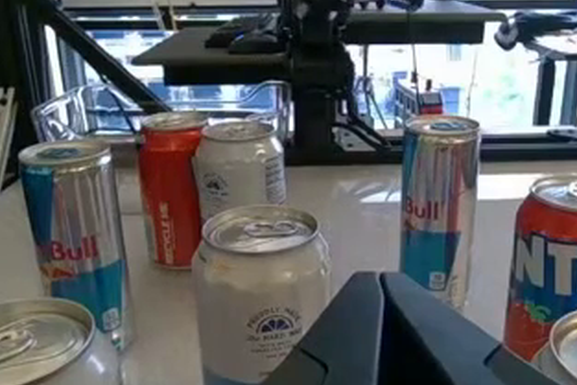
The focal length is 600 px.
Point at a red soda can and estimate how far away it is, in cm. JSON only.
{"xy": [172, 129], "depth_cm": 45.0}
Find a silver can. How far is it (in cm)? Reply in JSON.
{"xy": [19, 361], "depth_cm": 18.7}
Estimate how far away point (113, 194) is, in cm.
35.6
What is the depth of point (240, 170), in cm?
42.0
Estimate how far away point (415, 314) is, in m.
0.09
